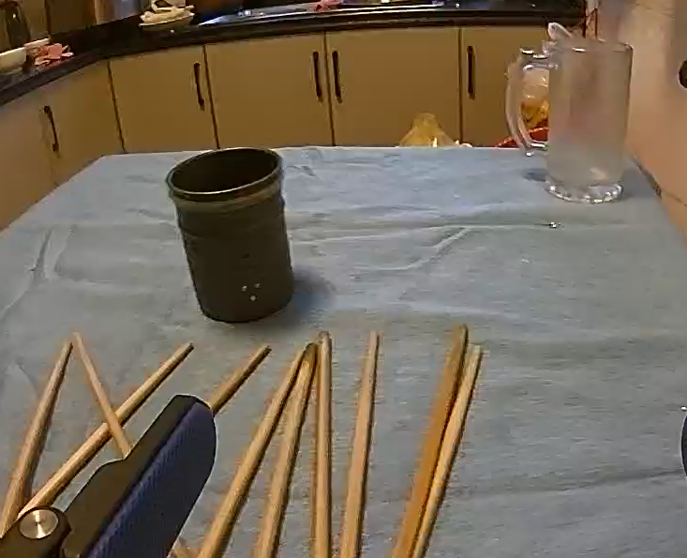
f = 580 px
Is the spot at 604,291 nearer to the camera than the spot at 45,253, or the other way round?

the spot at 604,291

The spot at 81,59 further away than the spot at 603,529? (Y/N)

Y

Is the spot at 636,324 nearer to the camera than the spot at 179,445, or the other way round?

the spot at 179,445

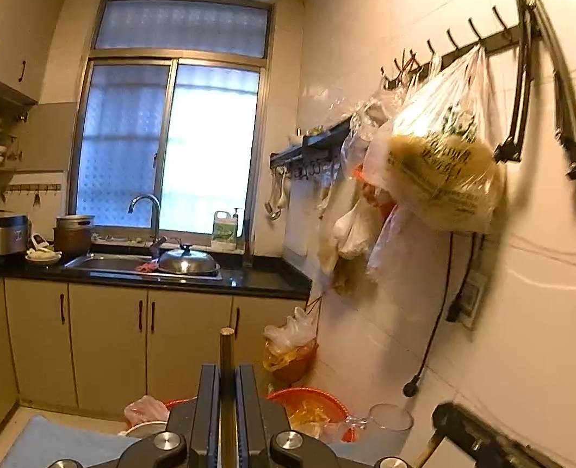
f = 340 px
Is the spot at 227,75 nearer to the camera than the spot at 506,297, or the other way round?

the spot at 506,297

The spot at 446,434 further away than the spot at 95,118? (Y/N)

N

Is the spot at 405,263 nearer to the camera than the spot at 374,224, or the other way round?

the spot at 405,263

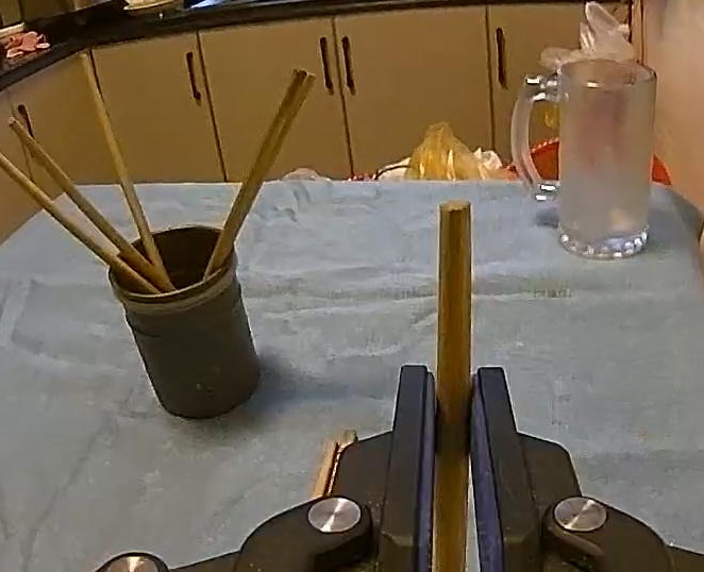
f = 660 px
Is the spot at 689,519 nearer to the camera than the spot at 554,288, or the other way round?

the spot at 689,519

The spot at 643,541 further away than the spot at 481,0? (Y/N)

N

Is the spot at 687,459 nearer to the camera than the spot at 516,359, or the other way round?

the spot at 687,459

